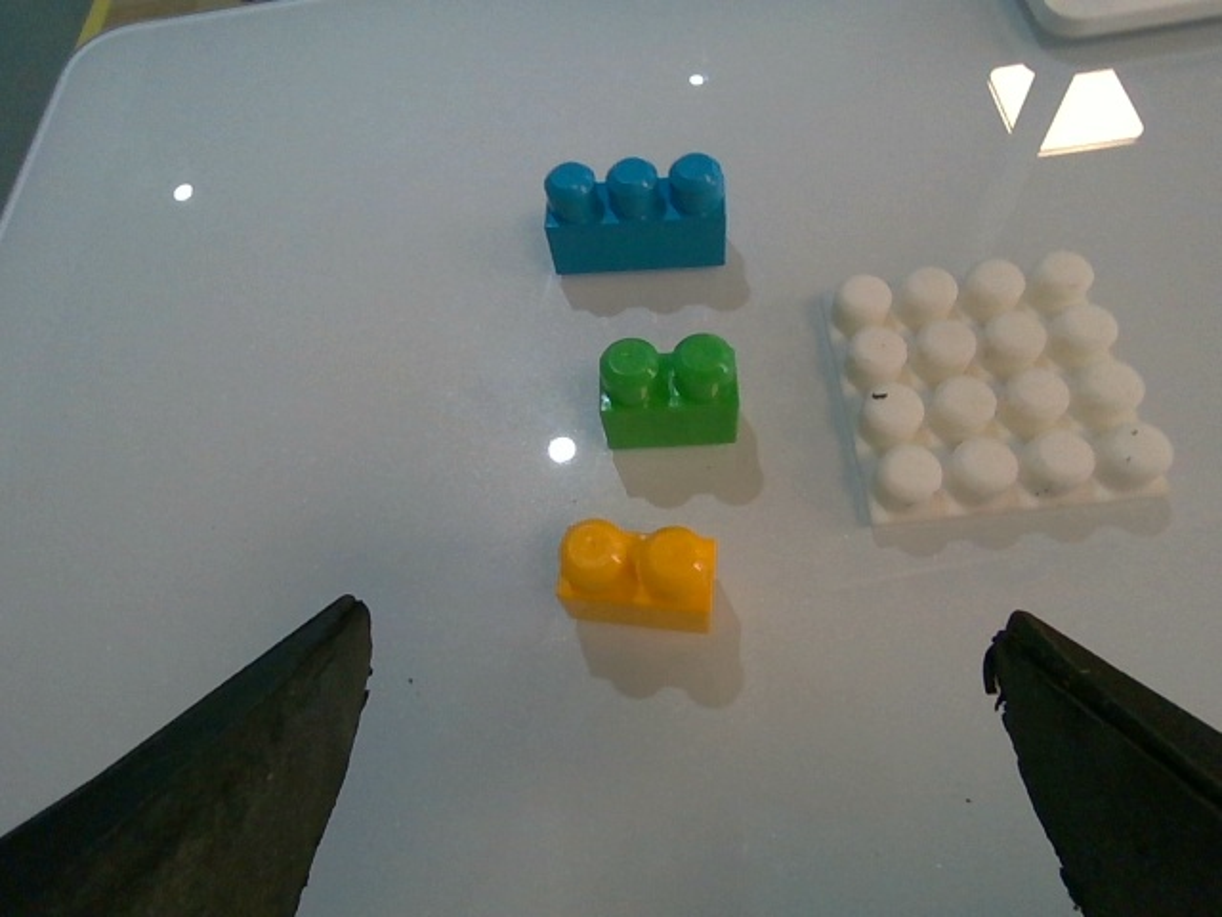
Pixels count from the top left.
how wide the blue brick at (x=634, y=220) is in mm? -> 59
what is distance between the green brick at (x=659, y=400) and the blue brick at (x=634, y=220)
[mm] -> 111
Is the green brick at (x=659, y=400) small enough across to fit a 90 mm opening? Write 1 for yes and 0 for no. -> 1
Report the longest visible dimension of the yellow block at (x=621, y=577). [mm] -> 58
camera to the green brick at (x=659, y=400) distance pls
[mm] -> 338
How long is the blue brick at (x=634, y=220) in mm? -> 94
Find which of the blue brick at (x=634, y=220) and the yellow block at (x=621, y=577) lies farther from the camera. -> blue brick
